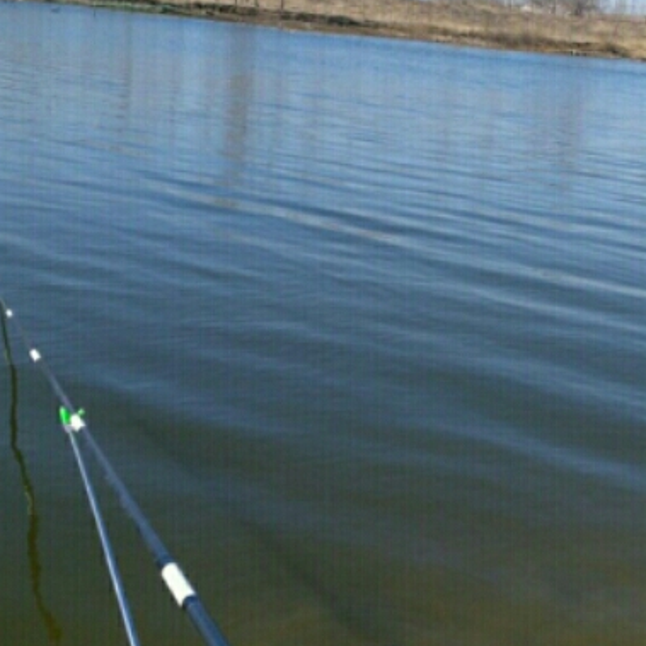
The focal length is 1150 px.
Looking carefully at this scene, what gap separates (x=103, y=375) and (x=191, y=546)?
81.6 inches

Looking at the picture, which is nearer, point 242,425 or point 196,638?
point 196,638

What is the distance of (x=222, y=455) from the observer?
5791 mm

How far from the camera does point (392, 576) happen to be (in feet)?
15.7

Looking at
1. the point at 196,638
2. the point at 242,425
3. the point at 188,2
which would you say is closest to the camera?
the point at 196,638

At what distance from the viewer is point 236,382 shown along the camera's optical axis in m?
6.83

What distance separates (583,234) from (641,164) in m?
7.18

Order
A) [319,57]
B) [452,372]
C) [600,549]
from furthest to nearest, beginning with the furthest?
[319,57] > [452,372] > [600,549]

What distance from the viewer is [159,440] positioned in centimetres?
592

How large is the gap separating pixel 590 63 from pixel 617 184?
159 feet

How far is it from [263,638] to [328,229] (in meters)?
7.31

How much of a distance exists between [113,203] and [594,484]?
7115 millimetres

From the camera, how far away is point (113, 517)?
513 cm

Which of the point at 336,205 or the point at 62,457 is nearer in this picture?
the point at 62,457

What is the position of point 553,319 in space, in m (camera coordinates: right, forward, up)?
(1.76, 8.67, 0.03)

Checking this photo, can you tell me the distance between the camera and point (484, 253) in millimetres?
10814

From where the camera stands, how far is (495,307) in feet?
29.2

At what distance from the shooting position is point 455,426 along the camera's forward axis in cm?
642

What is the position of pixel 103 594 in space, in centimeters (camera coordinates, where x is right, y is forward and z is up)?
(-84, 453, -103)

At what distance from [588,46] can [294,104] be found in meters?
55.4

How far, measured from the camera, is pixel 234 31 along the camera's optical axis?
190 feet

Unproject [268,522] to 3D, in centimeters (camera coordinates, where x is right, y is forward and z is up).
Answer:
(-24, 515, -88)

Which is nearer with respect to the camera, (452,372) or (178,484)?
(178,484)
